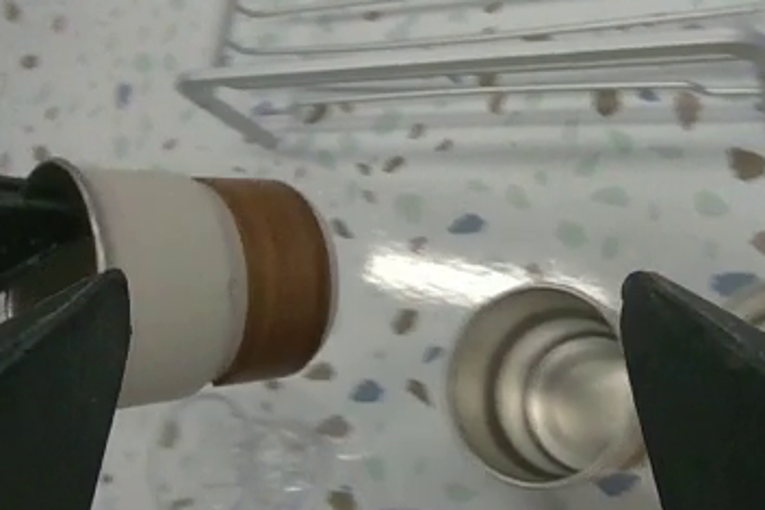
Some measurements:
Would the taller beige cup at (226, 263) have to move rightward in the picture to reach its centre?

yes

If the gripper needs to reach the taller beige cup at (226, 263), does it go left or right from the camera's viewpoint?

left

